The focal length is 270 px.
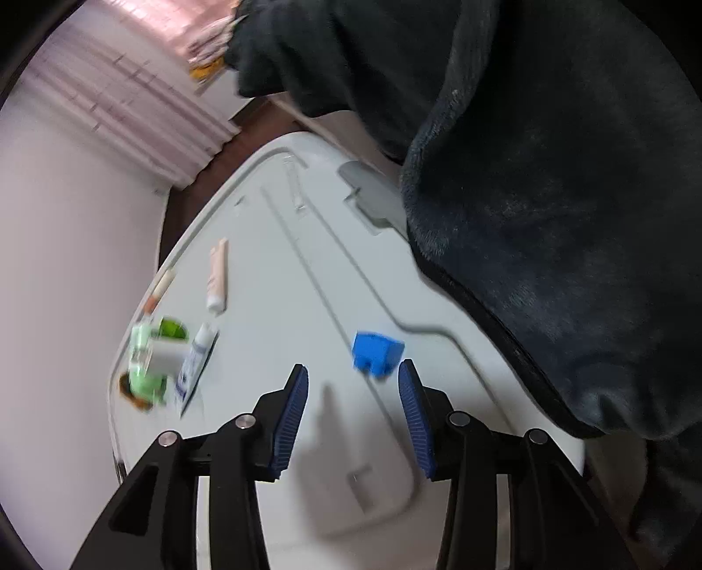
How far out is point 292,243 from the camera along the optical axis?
0.207m

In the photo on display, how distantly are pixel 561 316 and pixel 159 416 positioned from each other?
386 millimetres

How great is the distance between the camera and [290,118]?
3.658ft

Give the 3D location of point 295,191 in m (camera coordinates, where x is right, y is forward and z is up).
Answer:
(-0.054, 0.227, 0.101)

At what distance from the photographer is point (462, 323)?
0.392ft

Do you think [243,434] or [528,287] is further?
[528,287]

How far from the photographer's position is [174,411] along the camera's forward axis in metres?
0.232

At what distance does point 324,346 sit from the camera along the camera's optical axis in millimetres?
163

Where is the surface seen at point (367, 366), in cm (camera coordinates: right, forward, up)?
(0.7, 13.3, -3.2)

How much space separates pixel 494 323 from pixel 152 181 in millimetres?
2051

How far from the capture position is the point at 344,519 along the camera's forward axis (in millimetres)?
120

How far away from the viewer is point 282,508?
140mm

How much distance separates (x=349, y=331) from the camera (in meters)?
0.158

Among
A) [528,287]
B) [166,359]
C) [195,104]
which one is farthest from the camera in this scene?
[195,104]

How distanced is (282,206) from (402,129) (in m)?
0.131

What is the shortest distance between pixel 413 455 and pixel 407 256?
105 millimetres

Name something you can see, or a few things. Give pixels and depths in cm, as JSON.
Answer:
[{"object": "small blue block", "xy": [378, 353], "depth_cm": 12.5}, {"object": "dark fleece garment", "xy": [547, 219], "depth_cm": 7.0}]

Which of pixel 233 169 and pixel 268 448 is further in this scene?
pixel 233 169
